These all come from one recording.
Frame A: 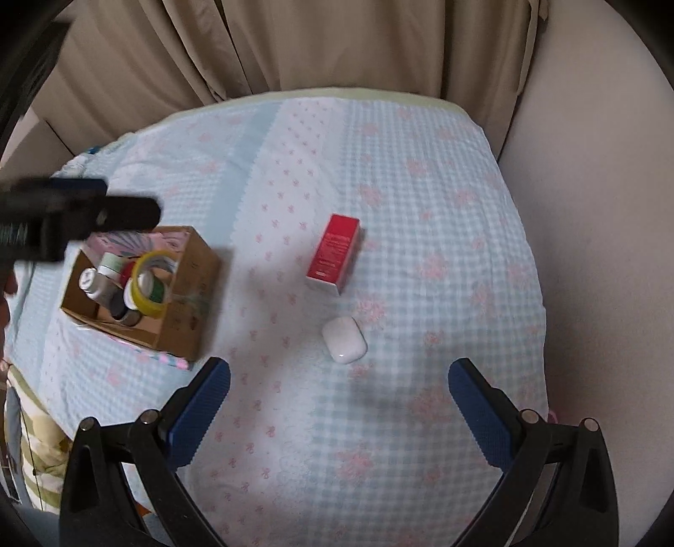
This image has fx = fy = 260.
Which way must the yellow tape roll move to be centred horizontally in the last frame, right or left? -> right
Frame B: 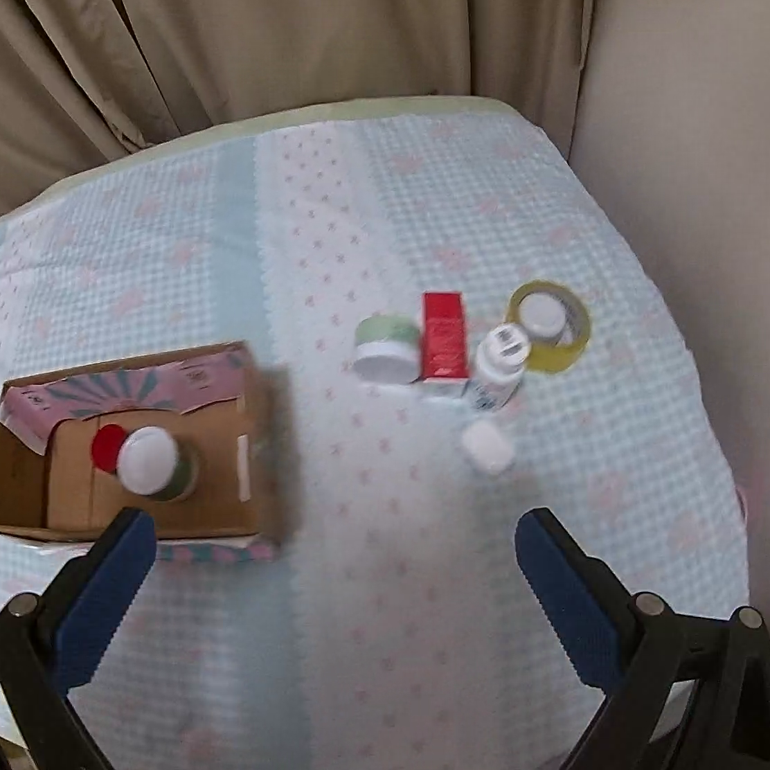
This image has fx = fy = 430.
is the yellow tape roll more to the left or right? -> right
